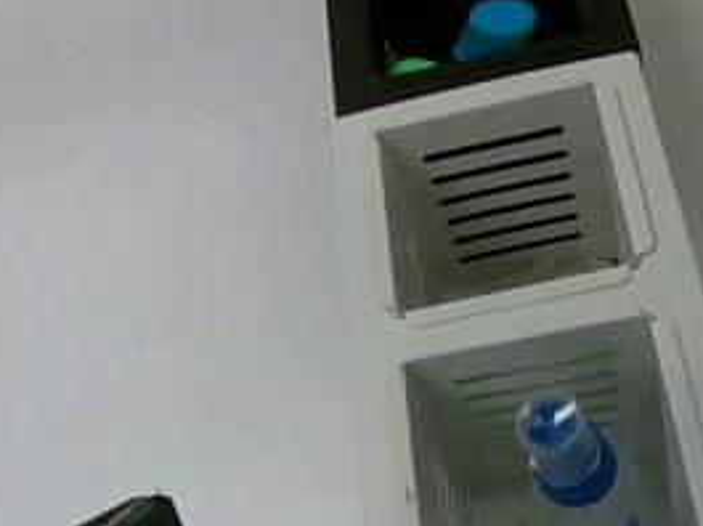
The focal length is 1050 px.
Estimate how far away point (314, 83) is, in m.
0.546
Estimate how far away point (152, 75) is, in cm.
57.1
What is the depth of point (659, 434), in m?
0.366
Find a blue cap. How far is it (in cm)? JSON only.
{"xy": [500, 22], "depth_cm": 37.6}
